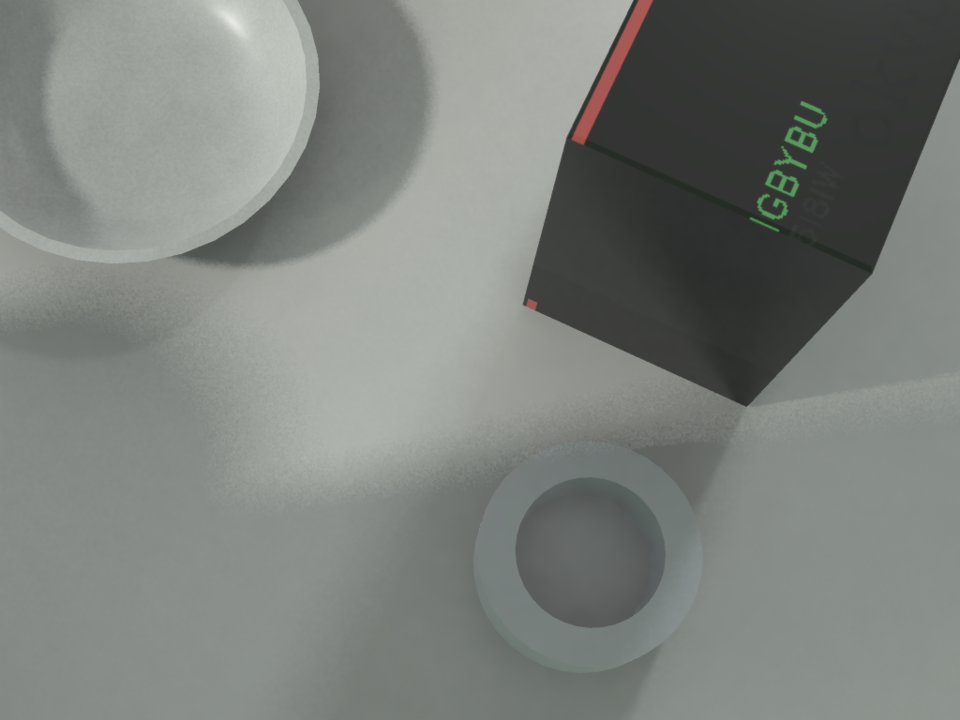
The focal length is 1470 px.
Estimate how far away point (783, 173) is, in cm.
25.3
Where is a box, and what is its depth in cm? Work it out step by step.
Position in the image: (739, 176)
Endpoints: (586, 95), (894, 220)
Size in pixels = √((894 - 586)² + (220 - 95)²) = 332 px
Real size ≈ 5.7 cm
Depth = focal length × real size / size in pixels = 1470 × 5.7 / 332 = 25.2 cm
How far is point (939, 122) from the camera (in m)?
0.364
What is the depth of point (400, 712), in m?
0.318
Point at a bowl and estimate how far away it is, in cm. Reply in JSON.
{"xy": [148, 120], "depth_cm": 34.8}
